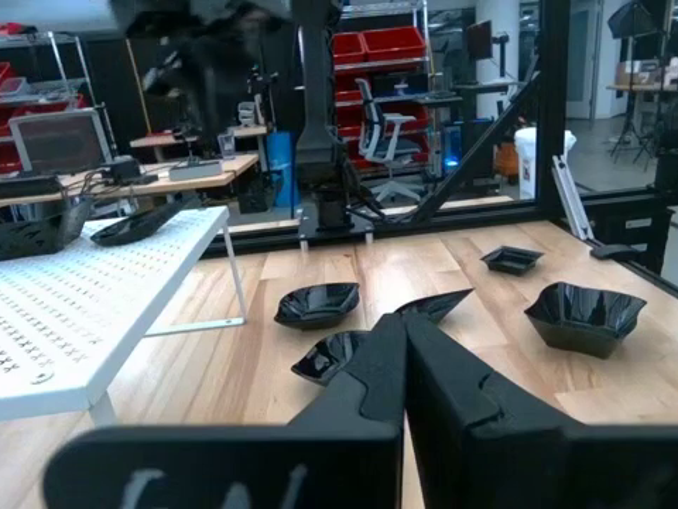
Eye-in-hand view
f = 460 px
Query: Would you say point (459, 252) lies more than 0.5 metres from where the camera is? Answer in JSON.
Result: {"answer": true}
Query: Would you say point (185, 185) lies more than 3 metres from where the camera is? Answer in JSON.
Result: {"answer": false}
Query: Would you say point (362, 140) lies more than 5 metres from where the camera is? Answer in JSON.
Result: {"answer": false}
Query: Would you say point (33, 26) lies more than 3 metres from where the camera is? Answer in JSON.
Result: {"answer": true}
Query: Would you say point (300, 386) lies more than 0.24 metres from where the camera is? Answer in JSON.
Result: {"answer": true}
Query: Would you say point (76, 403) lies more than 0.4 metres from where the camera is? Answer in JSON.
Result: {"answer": false}
